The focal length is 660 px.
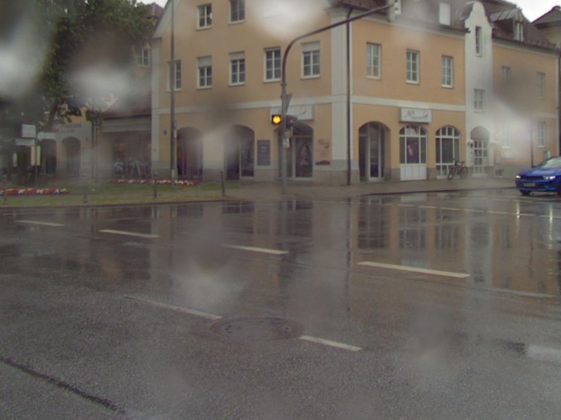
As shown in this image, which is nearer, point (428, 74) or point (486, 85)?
point (428, 74)

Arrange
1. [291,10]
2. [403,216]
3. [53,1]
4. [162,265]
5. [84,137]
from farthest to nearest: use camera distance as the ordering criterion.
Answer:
[84,137], [162,265], [403,216], [291,10], [53,1]

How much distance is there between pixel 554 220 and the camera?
2393 cm

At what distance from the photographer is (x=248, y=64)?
3247 centimetres

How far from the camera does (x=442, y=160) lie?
34.8 meters

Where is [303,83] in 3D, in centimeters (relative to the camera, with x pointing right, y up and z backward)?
(111, 576, -3052)

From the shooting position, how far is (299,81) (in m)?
30.7

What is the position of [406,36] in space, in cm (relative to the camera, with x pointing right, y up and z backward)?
(629, 839, -3224)

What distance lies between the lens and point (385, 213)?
32327 mm

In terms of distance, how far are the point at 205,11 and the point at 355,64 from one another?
9.35 metres

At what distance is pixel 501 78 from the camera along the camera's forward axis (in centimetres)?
3824

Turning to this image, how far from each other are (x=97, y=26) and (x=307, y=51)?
381 inches

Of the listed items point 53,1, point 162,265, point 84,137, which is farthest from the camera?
point 84,137

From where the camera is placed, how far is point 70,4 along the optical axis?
26.8 metres

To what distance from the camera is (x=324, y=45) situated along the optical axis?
97.6 ft

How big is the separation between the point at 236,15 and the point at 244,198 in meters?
12.2

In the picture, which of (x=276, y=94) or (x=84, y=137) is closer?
(x=276, y=94)

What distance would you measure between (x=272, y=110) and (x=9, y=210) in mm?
14264

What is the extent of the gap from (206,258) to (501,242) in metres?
17.0

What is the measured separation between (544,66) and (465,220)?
1296 centimetres

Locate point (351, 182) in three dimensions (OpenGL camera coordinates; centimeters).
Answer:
(325, 125, -2988)

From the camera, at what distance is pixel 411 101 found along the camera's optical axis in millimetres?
32633

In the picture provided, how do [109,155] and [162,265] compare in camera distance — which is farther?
[109,155]
